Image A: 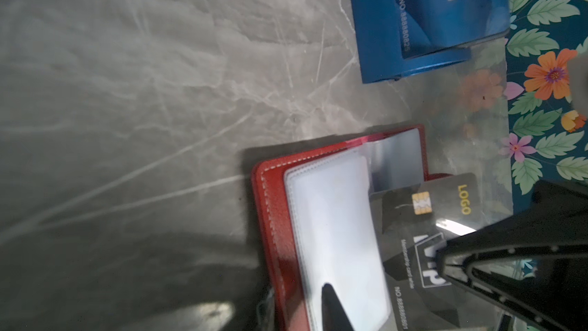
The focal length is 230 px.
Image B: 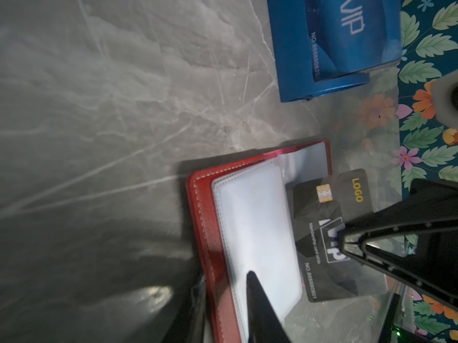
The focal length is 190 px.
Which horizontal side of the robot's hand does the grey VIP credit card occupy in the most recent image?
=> right
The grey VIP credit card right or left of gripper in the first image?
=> right
